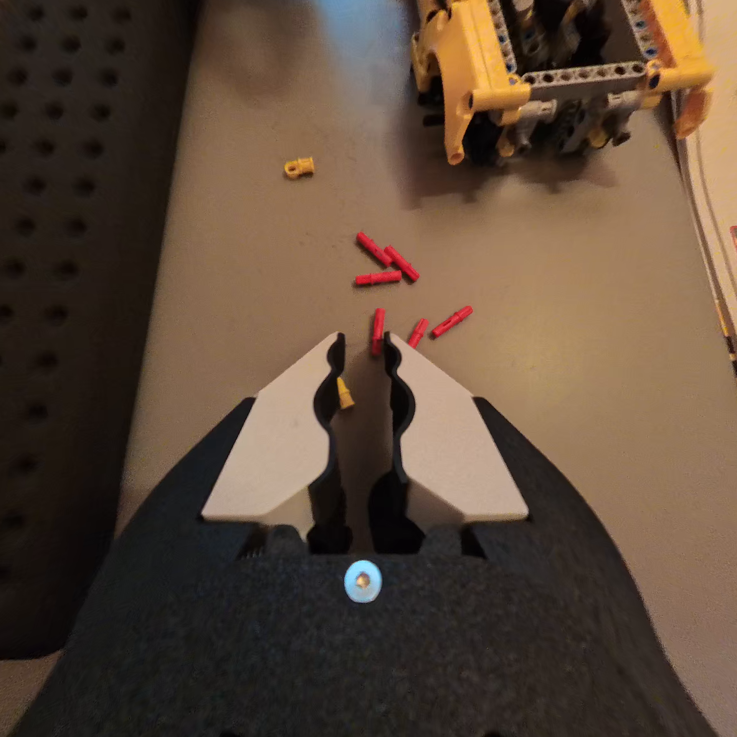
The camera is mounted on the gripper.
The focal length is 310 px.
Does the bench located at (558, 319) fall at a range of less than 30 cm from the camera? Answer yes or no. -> yes
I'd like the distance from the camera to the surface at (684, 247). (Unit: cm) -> 16.7 cm
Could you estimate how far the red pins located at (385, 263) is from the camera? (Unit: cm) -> 16.2 cm
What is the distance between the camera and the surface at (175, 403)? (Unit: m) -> 0.149 m
